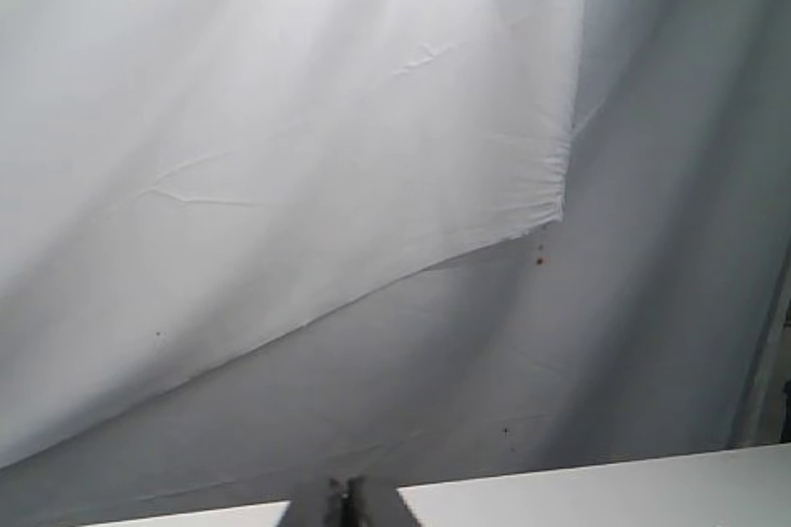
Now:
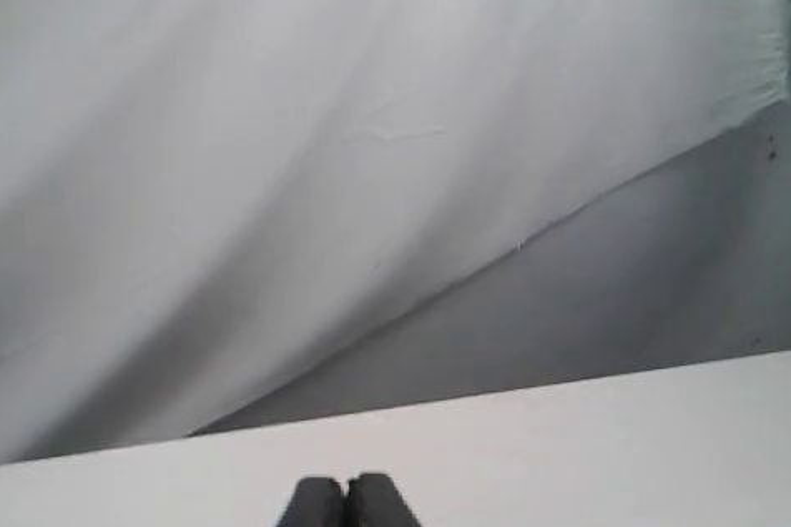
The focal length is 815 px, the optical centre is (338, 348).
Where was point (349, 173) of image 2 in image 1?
[136, 237]
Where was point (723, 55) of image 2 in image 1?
[509, 172]
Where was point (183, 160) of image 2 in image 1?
out of view
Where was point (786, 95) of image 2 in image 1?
[560, 216]
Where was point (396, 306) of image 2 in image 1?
[173, 377]
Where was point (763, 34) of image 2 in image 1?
[545, 158]
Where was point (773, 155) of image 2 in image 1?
[541, 265]
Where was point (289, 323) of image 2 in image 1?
[52, 388]
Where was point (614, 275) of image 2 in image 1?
[392, 360]
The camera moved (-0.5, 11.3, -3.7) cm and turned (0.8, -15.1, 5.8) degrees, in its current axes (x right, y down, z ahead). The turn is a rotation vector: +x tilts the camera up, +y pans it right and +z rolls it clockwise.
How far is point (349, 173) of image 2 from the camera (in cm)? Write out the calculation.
Same point in image 1: (136, 237)
Lens distortion: small
With the camera's turn undone = (136, 237) rotated by (-0.8, 15.1, -5.8) degrees = (345, 261)
Parallax in y = 261 - 173 = 88 px
Pixels from centre = 261 - 348 = -87 px
Depth = (focal length × move down - pixels from centre × move ahead) / parallax = (815 × 11.3 - (-87) × (-3.7)) / 88 = (9209.5 - 321.9) / 88 = 8887.6 / 88 = 101.0 cm
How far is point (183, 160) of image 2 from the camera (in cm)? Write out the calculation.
Same point in image 1: out of view, so can't triangulate
Depth ≈ 95.9 cm
